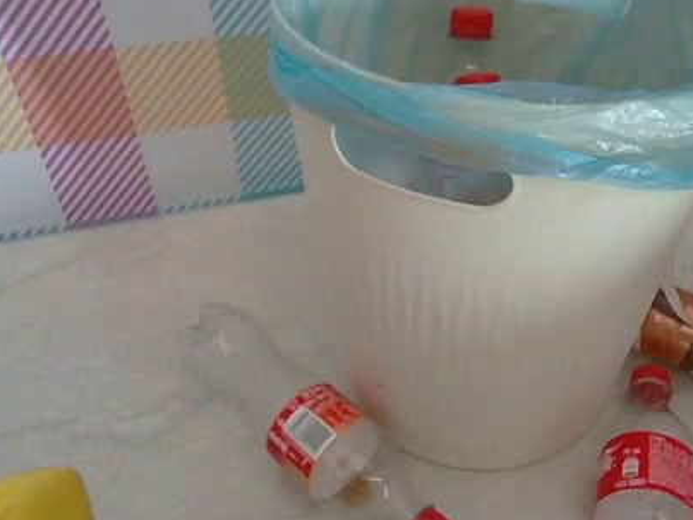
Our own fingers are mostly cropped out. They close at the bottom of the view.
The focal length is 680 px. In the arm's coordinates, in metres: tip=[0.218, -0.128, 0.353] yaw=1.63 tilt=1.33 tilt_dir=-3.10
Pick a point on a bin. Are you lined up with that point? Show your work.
Bin: pixel (484, 335)
Going straight down, the gripper lands: below the image
Error right in the image ≈ 0.042 m
Error up in the image ≈ 0.202 m
Image right, in the arm's axes = (cos(yaw), sin(yaw)) = (cos(1.63), sin(1.63)) = (-0.059, 0.998)
Image up, in the arm's axes = (-sin(yaw), cos(yaw)) = (-0.998, -0.059)
Move = error right * image right + error up * image up = 0.042 * (-0.059, 0.998) + 0.202 * (-0.998, -0.059) = (-0.204, 0.030) m
Goal = tip + move = (0.218, -0.128) + (-0.204, 0.030) = (0.014, -0.098) m
Distance to move = sqrt((-0.204)^2 + 0.030^2) = 0.206 m
Lined up (within 0.02 m)? 0.206 >= 0.02, so no
